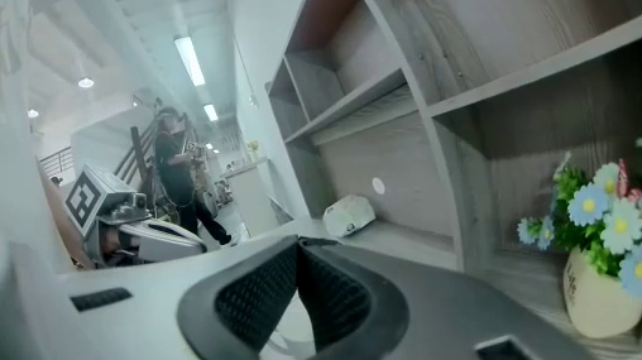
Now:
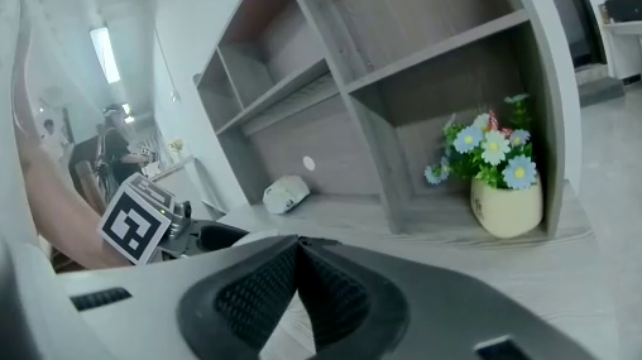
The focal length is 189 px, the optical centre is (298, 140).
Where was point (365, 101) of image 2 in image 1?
[453, 126]
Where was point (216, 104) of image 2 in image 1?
[286, 112]
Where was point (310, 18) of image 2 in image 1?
[381, 18]
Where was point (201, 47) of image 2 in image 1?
[274, 54]
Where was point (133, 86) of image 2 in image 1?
[217, 89]
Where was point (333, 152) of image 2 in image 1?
[407, 178]
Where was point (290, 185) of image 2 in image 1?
[354, 206]
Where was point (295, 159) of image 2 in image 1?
[363, 179]
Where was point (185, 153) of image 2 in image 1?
[259, 153]
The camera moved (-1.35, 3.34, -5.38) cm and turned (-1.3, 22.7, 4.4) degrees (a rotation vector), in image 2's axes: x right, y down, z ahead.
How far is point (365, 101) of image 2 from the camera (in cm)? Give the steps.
Match in image 1: (453, 126)
Lens distortion: too large to triangulate
Depth ≈ 31.3 cm
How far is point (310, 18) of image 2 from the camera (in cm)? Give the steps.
Match in image 1: (381, 18)
Lens distortion: too large to triangulate
Depth ≈ 27.0 cm
